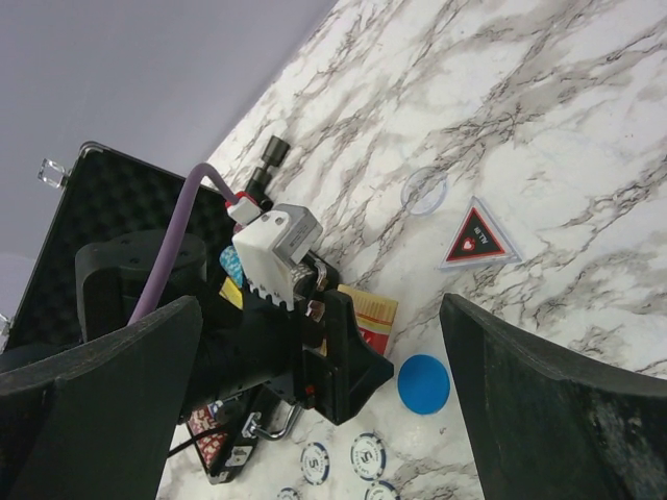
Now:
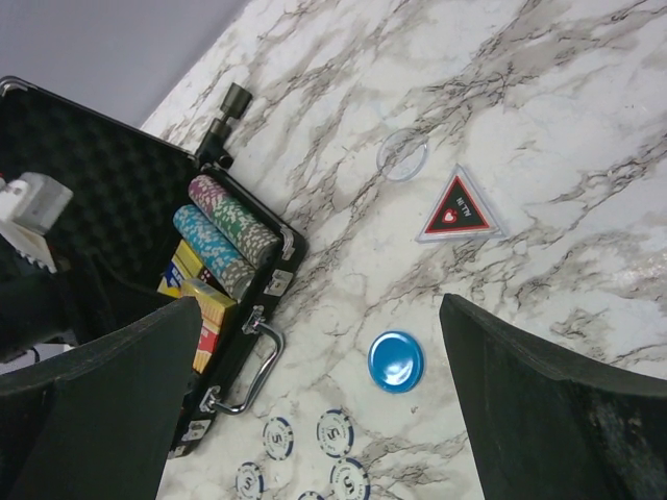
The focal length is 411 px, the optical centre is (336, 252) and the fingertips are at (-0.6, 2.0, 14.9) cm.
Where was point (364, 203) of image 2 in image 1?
[391, 237]
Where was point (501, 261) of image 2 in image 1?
[519, 284]
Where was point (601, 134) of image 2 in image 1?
[605, 162]
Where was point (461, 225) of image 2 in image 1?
[479, 252]
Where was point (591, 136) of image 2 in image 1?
[595, 165]
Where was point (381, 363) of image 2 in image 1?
[410, 386]
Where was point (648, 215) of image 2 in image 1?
[654, 234]
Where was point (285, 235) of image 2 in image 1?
[318, 269]
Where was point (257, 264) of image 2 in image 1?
[294, 295]
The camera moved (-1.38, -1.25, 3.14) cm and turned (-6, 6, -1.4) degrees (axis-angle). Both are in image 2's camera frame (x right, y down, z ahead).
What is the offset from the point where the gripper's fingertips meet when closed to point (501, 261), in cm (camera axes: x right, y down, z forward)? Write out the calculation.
Match in image 1: (519, 284)
Lens distortion: small
With the camera's turn undone = (519, 284) rotated by (6, -6, 1.4) degrees = (469, 244)
Disparity in x = 469 − 501 = -32 px
Pixels from centre = 469 − 336 = 133 px
Depth = (focal length × move right − pixels from centre × move ahead) / disparity = (411 × (-1.38) − 133 × 3.14) / (-32) = (-567.18 − 417.62) / (-32) = -984.8 / (-32) = 30.8 cm
Right of the camera = (x − centre x) × depth / focal length = (501 − 336) × 30.8 / 411 = 12.4 cm
Down from the camera = (y − centre y) × depth / focal length = (261 − 252) × 30.8 / 411 = 0.7 cm
Offset = (right, down, depth) − fingertips = (12.4, 0.7, 30.8) − (-0.6, 2.0, 14.9) = (13.0, -1.3, 15.9) cm
Between the fingers? no
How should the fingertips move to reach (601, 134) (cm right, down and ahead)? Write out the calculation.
Match in image 1: (605, 162)
Lens distortion: small
With the camera's turn undone = (605, 162) rotated by (6, -6, 1.4) degrees = (556, 129)
Disparity in x = 556 − 601 = -45 px
Pixels from centre = 556 − 336 = 220 px
Depth = (focal length × move right − pixels from centre × move ahead) / disparity = (411 × (-1.38) − 220 × 3.14) / (-45) = (-567.18 − 690.8) / (-45) = -1257.98 / (-45) = 28.0 cm
Right of the camera ≈ 18.4 cm
Down from the camera ≈ -8.1 cm
Offset = (right, down, depth) − fingertips = (18.4, -8.1, 28.0) − (-0.6, 2.0, 14.9) = (19.0, -10.1, 13.1) cm
Between the fingers? no
